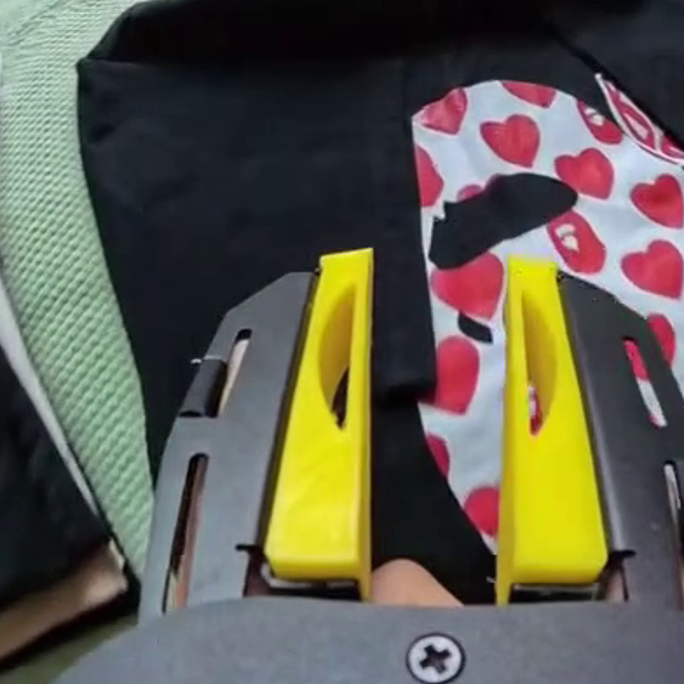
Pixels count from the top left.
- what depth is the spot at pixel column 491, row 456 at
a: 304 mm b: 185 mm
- a
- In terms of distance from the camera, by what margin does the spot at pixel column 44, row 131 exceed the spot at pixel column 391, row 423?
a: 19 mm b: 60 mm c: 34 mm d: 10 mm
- b
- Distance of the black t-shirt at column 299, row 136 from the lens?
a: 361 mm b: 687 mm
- a
